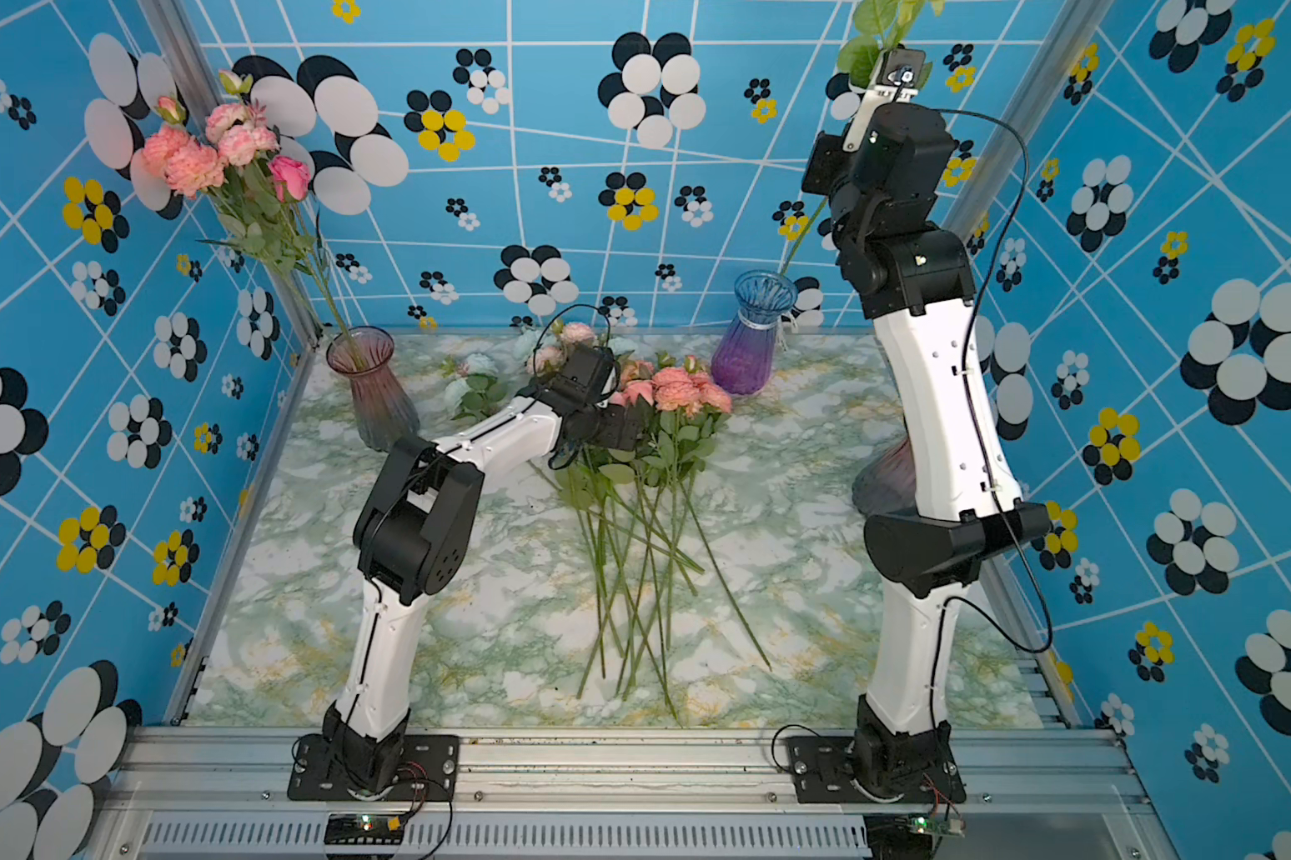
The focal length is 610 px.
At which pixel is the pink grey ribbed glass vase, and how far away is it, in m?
(388, 422), 0.992 m
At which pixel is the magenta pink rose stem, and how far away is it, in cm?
(289, 176), 79.8 cm
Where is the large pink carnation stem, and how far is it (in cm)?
(182, 163), 74.5 cm
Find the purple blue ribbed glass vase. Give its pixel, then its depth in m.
(744, 353), 1.191 m
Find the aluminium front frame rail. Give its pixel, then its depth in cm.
(208, 794), 74.6 cm
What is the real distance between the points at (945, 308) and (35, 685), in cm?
95.9
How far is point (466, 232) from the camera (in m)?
1.096
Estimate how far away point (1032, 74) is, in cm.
86.5
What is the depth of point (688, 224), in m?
1.083
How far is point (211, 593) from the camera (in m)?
0.943
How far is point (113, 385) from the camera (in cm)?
75.0
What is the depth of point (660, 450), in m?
0.964
